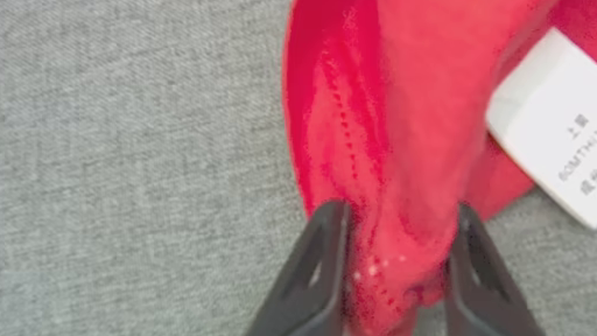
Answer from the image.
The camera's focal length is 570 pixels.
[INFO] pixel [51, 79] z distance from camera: 0.144 m
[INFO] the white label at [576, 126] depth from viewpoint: 0.101 m
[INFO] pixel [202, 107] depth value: 0.131 m
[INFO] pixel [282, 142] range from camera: 0.124 m
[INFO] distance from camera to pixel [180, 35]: 0.138 m
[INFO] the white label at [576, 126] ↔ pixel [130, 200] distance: 0.094 m
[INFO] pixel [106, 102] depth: 0.138 m
